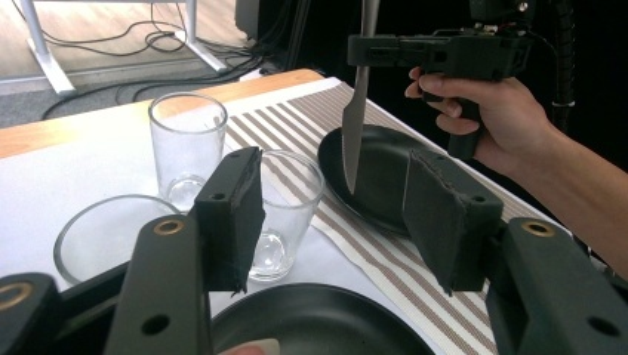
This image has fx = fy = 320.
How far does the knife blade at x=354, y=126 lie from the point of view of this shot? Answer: 299 mm
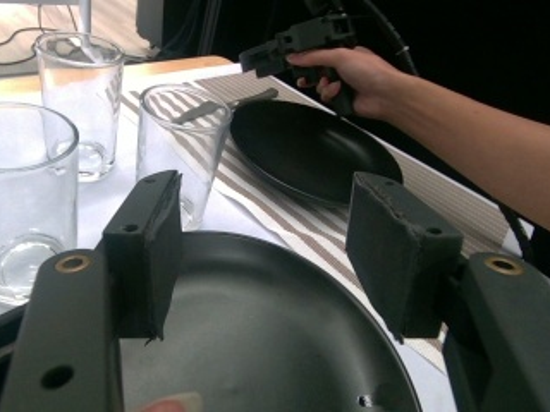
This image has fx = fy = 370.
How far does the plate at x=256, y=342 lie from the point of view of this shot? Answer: 239 mm
